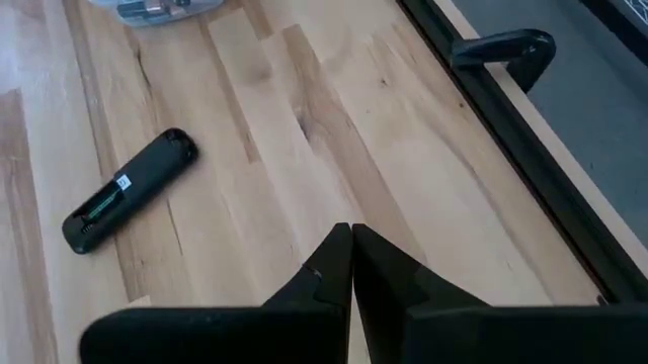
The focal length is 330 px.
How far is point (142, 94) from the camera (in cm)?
33.6
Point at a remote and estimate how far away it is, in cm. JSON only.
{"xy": [128, 192], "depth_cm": 28.7}
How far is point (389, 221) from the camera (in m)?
0.261
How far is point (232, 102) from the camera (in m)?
0.317
